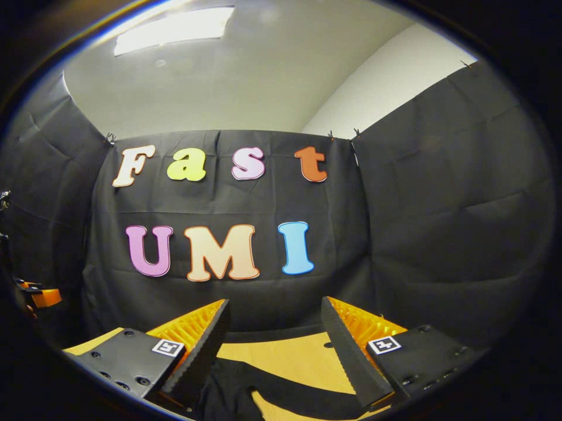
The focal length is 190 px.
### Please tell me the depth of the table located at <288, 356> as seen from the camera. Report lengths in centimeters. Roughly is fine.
approx. 50 centimetres

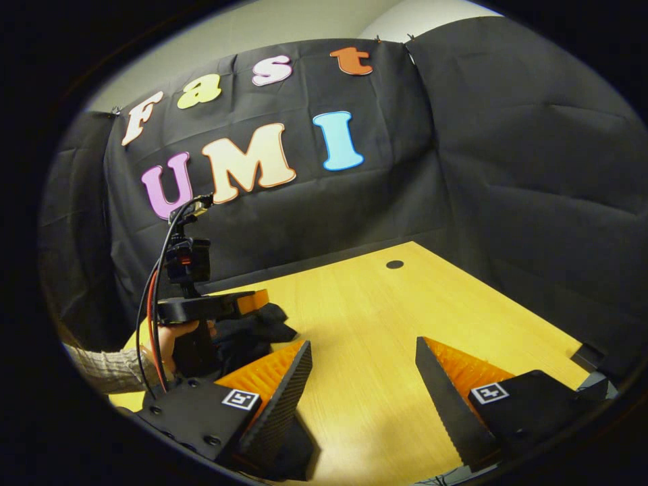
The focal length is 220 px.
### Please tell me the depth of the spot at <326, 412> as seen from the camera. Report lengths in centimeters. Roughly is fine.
approx. 21 centimetres

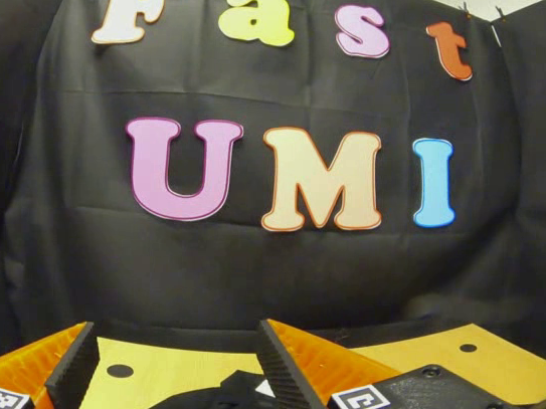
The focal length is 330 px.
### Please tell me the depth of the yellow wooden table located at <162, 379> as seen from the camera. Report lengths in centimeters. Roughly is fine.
approx. 49 centimetres

